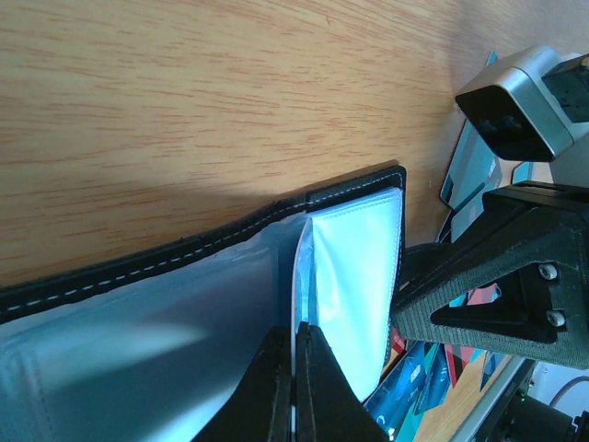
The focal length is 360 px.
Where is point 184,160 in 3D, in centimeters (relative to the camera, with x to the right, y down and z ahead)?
(-2.6, -1.4, 8.6)

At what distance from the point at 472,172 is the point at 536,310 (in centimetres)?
8.5

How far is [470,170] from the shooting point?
20.6 centimetres

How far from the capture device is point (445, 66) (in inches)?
6.37

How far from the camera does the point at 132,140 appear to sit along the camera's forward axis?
77 millimetres

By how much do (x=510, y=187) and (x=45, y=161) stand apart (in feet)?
0.667

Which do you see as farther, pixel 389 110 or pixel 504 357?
pixel 504 357

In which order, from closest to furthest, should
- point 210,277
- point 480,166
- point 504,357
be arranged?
point 210,277 < point 480,166 < point 504,357

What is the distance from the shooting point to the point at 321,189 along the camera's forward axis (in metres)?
0.122

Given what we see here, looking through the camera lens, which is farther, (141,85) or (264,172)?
(264,172)

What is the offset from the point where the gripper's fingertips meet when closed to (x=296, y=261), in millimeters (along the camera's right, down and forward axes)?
(1, -21, 10)

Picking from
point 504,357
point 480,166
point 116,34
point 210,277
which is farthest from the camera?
point 504,357

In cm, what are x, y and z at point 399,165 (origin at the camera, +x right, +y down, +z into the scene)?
(4.6, -2.3, 15.4)

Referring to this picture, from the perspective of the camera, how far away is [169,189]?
0.280 ft

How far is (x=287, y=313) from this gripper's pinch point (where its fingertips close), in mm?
18

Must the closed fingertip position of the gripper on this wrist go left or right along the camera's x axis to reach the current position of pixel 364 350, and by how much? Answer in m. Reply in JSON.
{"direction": "right", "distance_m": 0.030}

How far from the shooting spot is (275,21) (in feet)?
0.310

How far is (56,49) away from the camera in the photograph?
6.4 centimetres

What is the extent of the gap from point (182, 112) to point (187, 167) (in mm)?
13

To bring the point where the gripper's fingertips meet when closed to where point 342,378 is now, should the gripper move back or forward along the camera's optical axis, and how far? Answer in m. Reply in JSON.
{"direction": "back", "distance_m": 0.029}

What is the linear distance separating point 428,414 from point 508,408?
251 mm

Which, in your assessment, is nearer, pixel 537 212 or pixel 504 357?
pixel 537 212

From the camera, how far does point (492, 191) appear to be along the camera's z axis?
0.615ft

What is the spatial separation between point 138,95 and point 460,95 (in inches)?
5.82

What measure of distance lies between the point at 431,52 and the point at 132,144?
0.130 m

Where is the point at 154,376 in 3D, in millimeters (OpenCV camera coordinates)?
(-34, 39, 89)

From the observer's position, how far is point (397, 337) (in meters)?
0.191
